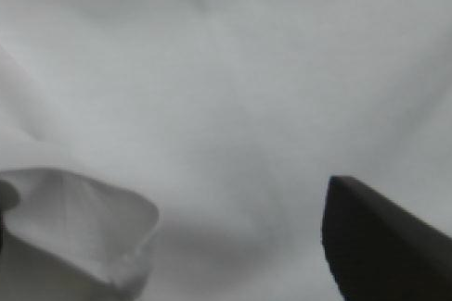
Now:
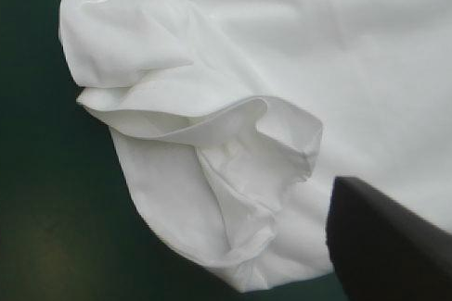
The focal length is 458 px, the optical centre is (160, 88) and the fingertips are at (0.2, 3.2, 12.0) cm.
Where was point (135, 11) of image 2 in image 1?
out of view
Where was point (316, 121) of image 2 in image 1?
[147, 208]
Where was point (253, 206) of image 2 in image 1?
out of view
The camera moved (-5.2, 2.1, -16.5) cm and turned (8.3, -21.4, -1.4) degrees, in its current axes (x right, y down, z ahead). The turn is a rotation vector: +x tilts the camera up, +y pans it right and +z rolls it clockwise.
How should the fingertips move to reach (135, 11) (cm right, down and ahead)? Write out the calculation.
Match in image 1: out of view, so can't triangulate
Estimated depth ≈ 29.1 cm
Right of the camera = (x - centre x) * depth / focal length = (135 - 160) * 29.1 / 458 = -1.6 cm
Down from the camera = (y - centre y) * depth / focal length = (11 - 88) * 29.1 / 458 = -4.9 cm
Offset = (right, down, depth) - fingertips = (-1.6, -4.9, 29.1) - (0.2, 3.2, 12.0) = (-1.8, -8.1, 17.1) cm
Between the fingers? no
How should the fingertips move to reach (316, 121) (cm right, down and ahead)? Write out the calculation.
Match in image 1: (147, 208)
Lens distortion: small
Without the rotation = (147, 208) rotated by (-8.3, 21.4, 1.4) degrees = (325, 295)
Shift in y = 295 - 121 = 174 px
Pixels from centre = 295 - 88 = 207 px
Depth = (focal length * move down - pixels from centre * move ahead) / shift = (458 * 2.1 - 207 * (-16.5)) / 174 = (961.8 - (-3415.5)) / 174 = 4377.3 / 174 = 25.2 cm
Right of the camera = (x - centre x) * depth / focal length = (316 - 160) * 25.2 / 458 = 8.6 cm
Down from the camera = (y - centre y) * depth / focal length = (121 - 88) * 25.2 / 458 = 1.8 cm
Offset = (right, down, depth) - fingertips = (8.6, 1.8, 25.2) - (0.2, 3.2, 12.0) = (8.4, -1.4, 13.2) cm
Between the fingers? no
